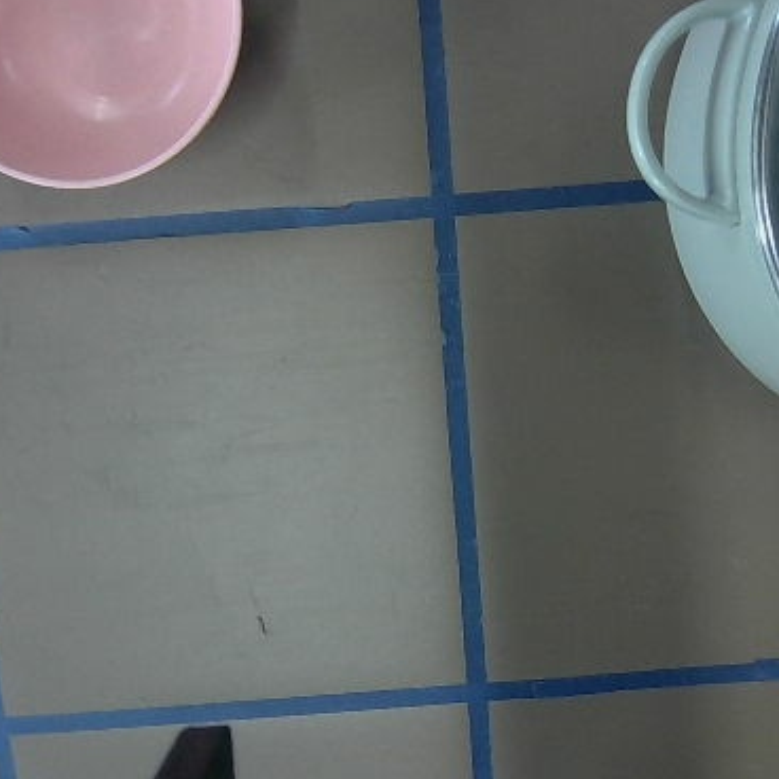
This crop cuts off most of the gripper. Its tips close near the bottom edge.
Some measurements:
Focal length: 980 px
To line the gripper up with the pot @ column 710, row 274, it should move 8.7 centimetres right and 8.0 centimetres up.
Looking down the gripper's axis, the fingertips are behind the pot @ column 710, row 274 by 22.1 centimetres.
